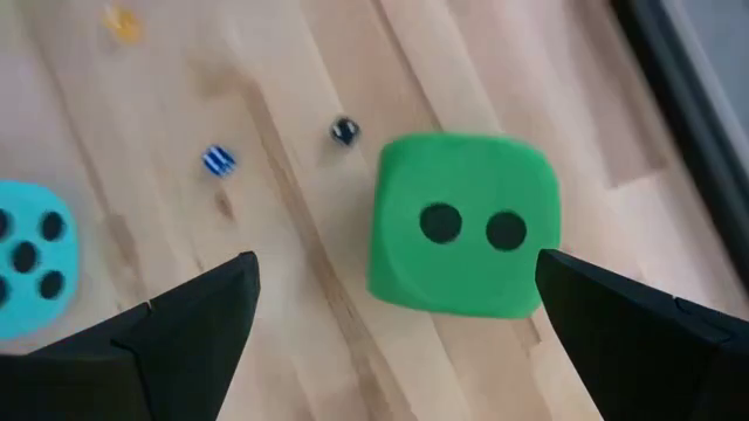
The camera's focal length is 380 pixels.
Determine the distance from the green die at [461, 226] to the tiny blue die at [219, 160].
0.149 m
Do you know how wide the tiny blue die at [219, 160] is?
0.019 m
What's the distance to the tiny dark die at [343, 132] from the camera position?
0.226 m
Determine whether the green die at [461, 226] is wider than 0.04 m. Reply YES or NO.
YES
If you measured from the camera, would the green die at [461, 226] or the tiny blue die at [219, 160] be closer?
the green die
